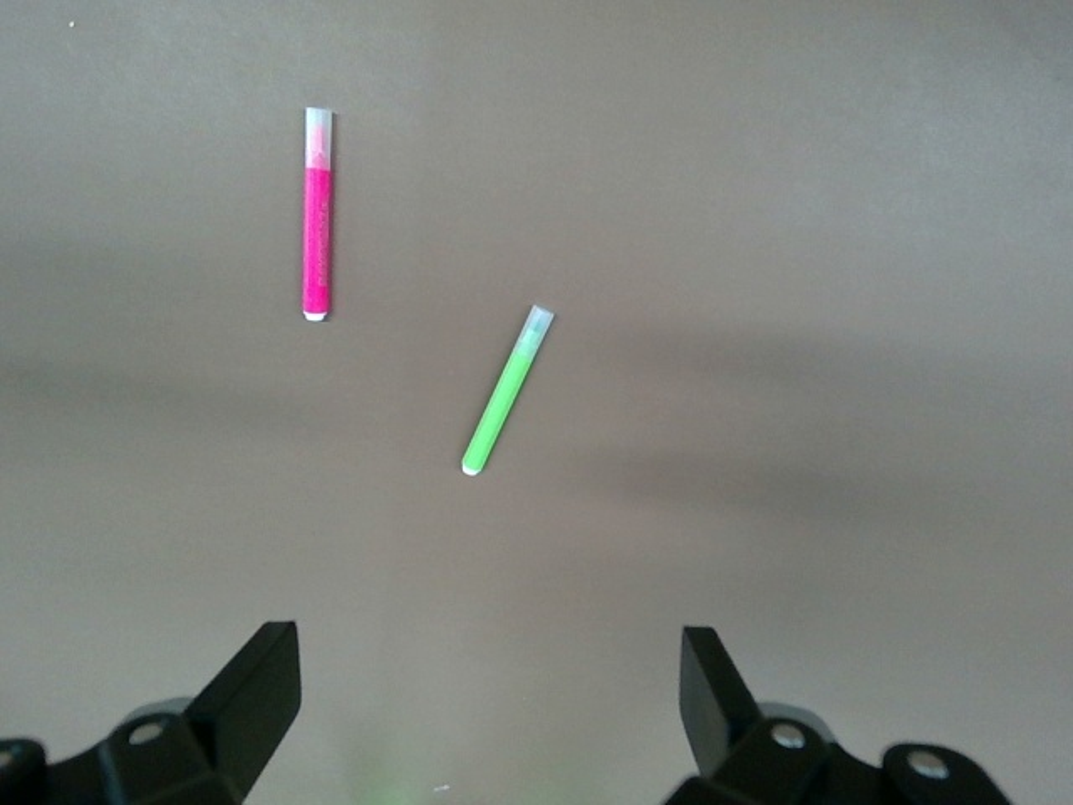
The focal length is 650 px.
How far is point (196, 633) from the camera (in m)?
0.531
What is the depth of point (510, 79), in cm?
39.8
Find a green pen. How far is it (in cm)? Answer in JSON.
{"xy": [539, 322], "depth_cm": 44.3}
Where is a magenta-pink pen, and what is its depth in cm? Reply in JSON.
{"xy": [319, 118], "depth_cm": 40.0}
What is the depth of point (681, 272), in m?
0.438
